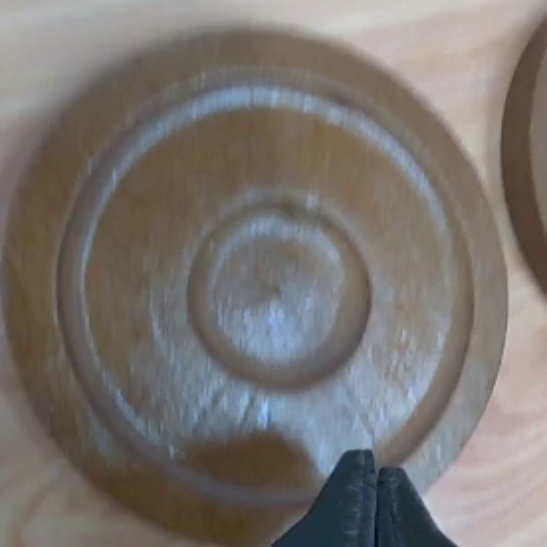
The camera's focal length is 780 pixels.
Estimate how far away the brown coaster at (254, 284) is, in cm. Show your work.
Real size ≈ 10.8 cm
Edge pixels: (17, 363), (485, 195)
Size in pixels = √((485 − 17)² + (363 − 195)²) = 497 px
Depth = focal length × real size / size in pixels = 780 × 10.8 / 497 = 16.9 cm
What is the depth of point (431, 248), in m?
0.178
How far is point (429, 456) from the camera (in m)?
0.178
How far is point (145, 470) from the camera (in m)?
0.152
